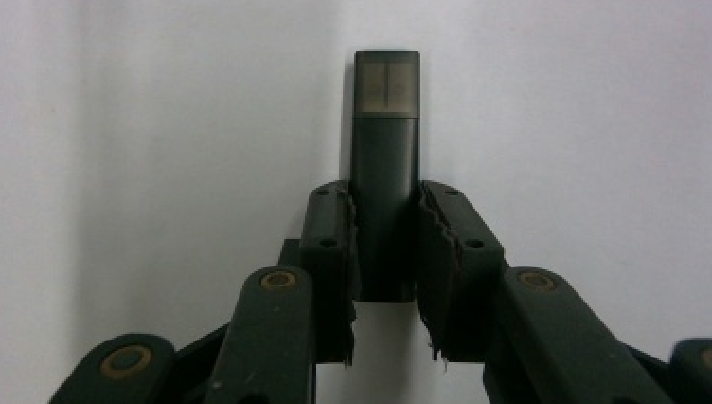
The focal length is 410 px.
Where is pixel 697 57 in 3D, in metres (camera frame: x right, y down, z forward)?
(0.087, -0.037, 0.107)

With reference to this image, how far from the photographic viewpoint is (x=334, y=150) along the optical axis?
109 millimetres

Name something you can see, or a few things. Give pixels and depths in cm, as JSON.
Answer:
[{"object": "paler cap", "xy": [387, 86], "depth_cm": 8.8}]

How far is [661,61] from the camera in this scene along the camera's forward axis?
107mm

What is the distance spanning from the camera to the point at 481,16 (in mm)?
106

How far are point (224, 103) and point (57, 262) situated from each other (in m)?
0.065

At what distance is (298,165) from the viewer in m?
0.109

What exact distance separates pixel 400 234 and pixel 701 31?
94 millimetres

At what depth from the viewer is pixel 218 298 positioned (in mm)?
113

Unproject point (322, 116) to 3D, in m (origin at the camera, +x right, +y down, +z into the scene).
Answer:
(-0.009, -0.022, 0.108)

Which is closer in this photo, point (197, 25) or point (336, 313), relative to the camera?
point (336, 313)

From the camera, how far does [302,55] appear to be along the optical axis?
4.20 inches

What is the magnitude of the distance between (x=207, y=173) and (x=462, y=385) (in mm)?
92

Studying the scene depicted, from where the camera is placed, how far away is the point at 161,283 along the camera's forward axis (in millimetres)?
112

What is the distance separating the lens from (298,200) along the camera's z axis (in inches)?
4.34

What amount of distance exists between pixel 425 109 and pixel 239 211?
0.056 m

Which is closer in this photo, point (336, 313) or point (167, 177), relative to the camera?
point (336, 313)

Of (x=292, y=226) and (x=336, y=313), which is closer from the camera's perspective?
(x=336, y=313)
